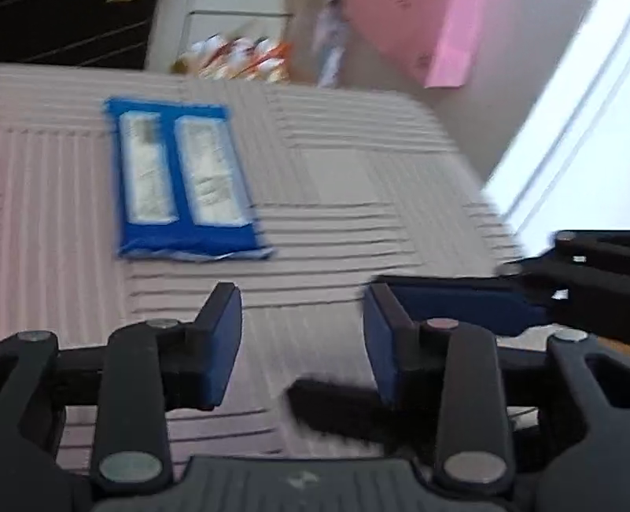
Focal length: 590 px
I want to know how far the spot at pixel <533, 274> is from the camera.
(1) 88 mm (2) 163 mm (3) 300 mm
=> 2
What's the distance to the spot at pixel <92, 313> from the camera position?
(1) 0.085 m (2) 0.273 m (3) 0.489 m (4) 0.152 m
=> 2
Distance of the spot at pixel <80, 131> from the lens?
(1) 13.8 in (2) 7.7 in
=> 1
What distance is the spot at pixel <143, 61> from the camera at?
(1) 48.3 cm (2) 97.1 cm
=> 2
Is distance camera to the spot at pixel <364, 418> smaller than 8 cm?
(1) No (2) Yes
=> 1
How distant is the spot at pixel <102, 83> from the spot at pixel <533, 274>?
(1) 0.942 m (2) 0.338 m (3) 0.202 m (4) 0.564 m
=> 2
